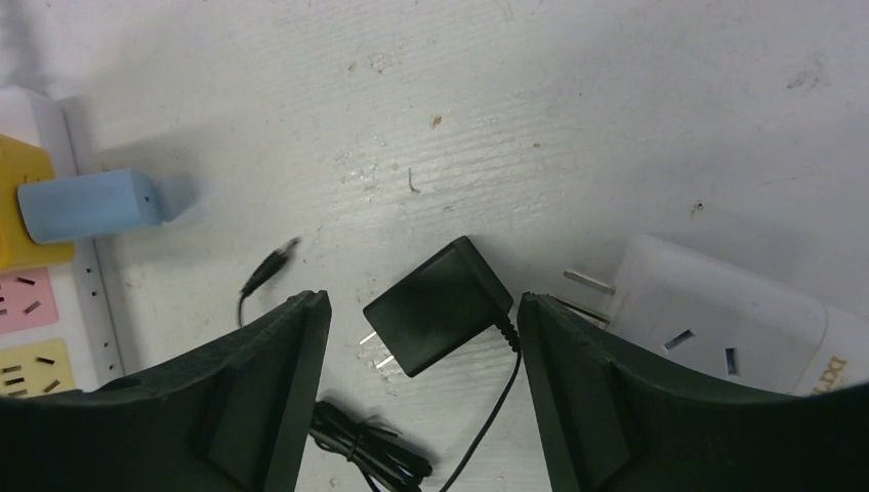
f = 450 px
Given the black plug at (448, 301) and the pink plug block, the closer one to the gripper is the black plug.
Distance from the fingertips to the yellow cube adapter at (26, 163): 8 in.
